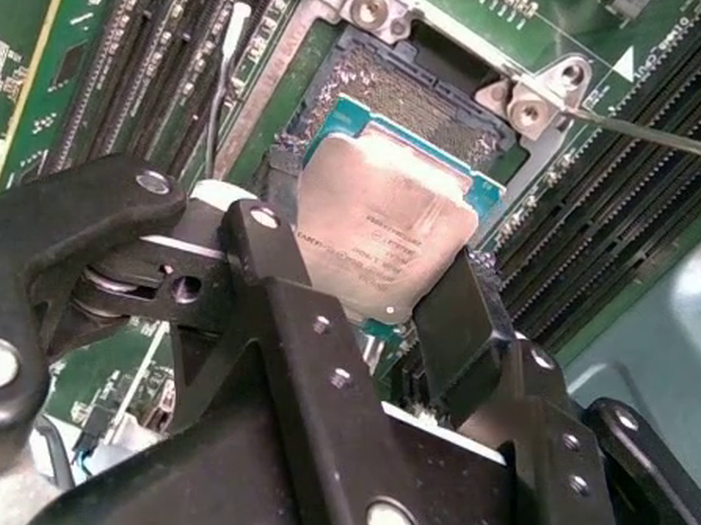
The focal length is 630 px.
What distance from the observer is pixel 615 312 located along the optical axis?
7.55 inches

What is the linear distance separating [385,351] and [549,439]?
11.0 centimetres

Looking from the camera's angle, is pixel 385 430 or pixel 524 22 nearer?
pixel 385 430

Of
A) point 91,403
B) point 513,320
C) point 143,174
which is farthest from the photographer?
point 91,403

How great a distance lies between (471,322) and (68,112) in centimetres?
11.2

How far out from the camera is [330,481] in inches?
2.44

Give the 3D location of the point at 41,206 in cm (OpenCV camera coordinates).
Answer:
(-4.2, -0.8, 8.2)

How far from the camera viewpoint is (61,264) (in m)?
0.08

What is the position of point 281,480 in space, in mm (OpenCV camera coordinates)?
(-7, 24, 67)

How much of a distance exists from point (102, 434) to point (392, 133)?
155 millimetres

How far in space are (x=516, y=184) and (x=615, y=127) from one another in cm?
3.6

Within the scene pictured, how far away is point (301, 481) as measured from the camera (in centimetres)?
6.5

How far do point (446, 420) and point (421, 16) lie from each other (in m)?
0.09

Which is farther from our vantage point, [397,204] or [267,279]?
[397,204]

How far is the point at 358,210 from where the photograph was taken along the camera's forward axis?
0.14 metres

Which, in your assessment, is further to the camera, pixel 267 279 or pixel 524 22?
pixel 524 22

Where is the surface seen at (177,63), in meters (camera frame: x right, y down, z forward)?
(-0.043, -0.049, 0.152)

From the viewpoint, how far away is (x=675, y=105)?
158 mm

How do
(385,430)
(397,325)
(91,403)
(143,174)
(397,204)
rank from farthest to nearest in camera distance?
(91,403)
(397,325)
(397,204)
(143,174)
(385,430)

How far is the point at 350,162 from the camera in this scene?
135 millimetres

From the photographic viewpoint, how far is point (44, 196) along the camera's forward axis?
8.5 centimetres

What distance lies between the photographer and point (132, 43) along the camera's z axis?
0.488ft
